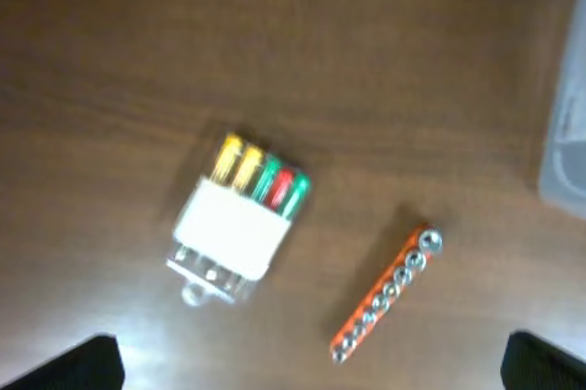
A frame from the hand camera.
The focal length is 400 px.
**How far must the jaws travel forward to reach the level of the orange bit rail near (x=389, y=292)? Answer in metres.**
approximately 0.164 metres

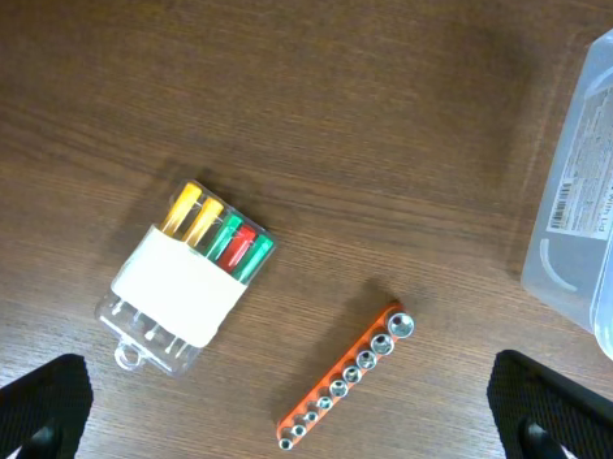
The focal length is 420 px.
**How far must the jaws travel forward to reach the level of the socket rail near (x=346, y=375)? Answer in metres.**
approximately 0.128 metres

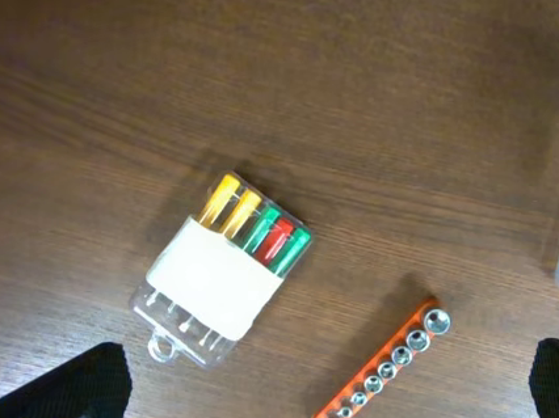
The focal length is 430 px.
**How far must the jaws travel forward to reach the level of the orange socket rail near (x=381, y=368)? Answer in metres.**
approximately 0.127 metres

